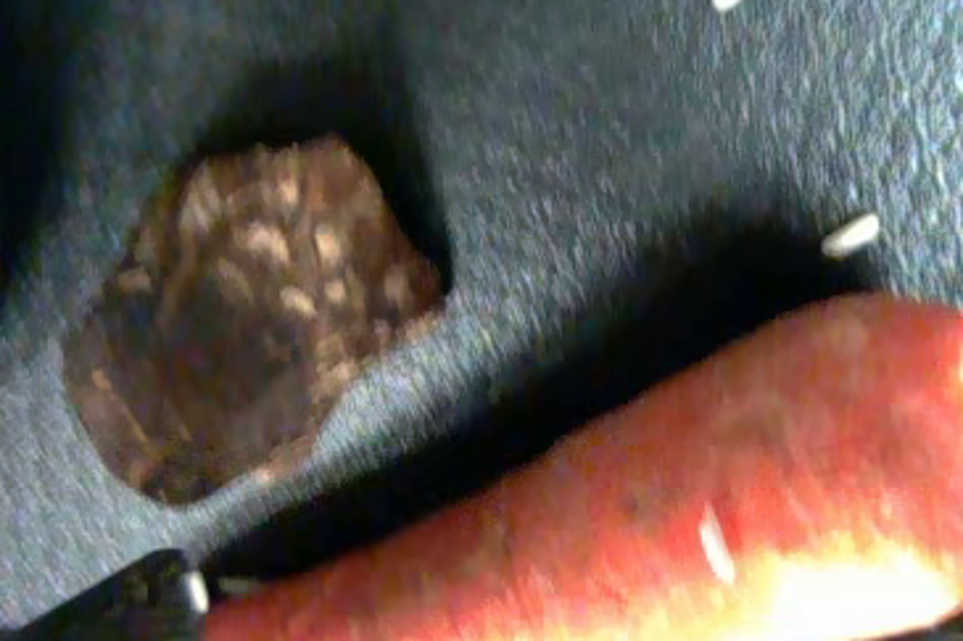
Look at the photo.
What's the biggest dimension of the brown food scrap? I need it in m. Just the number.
0.039
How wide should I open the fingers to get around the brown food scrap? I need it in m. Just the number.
0.026
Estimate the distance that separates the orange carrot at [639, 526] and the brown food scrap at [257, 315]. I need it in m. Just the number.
0.041
